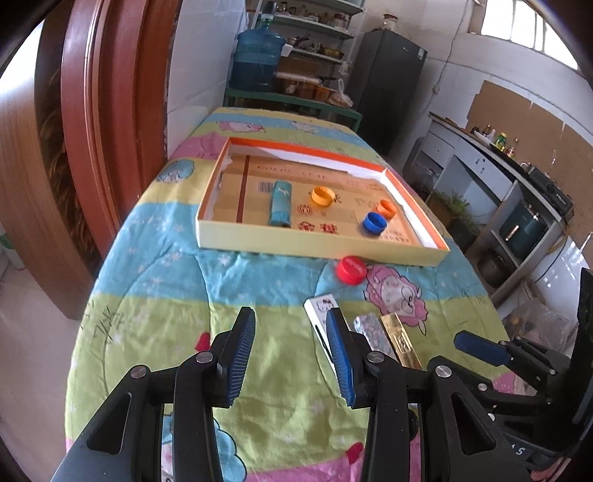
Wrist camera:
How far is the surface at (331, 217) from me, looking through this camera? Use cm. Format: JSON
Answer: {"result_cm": 28.2}
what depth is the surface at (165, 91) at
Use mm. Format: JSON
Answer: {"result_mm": 232}
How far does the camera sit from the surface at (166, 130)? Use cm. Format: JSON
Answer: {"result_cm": 28.7}
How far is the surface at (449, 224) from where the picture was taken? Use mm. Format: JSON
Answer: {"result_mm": 1216}
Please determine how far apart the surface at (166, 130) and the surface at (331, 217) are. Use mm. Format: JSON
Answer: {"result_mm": 293}
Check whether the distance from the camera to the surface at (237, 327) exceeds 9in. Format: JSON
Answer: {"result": false}
